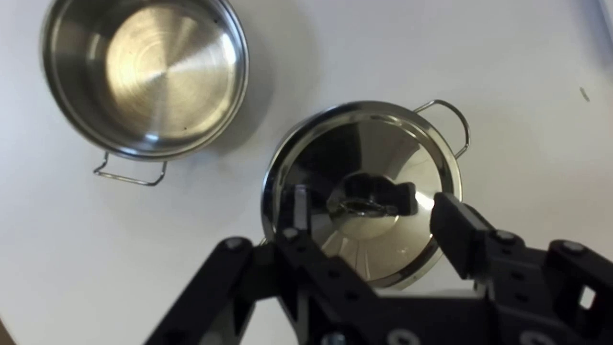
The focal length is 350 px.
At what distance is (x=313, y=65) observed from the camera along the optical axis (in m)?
0.22

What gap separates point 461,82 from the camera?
0.772 ft

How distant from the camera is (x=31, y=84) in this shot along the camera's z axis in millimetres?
207

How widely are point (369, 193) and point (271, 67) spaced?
0.10 metres

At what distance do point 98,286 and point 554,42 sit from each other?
1.136 ft

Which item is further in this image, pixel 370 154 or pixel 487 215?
pixel 487 215

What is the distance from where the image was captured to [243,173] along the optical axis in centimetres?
23.0

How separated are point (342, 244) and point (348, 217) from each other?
0.044ft

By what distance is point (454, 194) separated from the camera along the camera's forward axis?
6.86 inches

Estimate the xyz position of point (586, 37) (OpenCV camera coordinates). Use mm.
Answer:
(190, -93, 240)

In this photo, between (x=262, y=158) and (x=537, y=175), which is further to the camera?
(x=537, y=175)

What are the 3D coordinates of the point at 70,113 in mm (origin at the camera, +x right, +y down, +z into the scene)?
(-120, -31, 179)

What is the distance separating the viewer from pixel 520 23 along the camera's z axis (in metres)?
0.23

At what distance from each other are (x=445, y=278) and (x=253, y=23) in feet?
0.73

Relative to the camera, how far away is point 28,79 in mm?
207

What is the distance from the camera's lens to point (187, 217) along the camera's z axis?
0.23 meters

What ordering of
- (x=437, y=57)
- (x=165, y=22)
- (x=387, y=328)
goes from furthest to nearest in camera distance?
(x=437, y=57)
(x=165, y=22)
(x=387, y=328)

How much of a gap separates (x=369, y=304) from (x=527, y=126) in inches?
8.78

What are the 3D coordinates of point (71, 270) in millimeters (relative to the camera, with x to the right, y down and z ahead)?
(-153, 63, 229)

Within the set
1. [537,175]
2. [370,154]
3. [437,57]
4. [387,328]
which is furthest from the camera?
[537,175]

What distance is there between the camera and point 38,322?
233 millimetres

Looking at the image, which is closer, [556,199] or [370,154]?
[370,154]

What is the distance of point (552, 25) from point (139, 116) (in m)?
0.27
